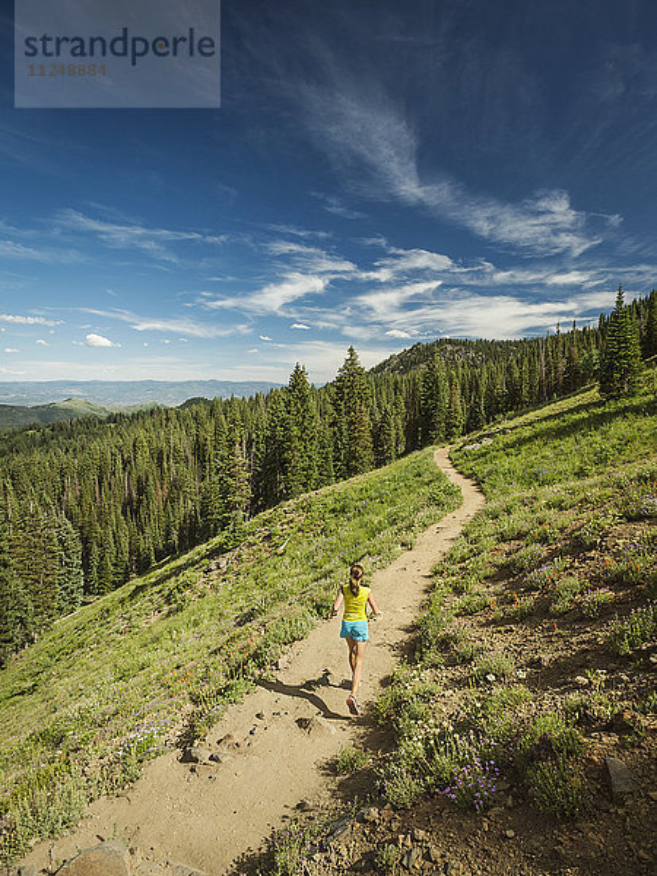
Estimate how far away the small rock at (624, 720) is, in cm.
442.6
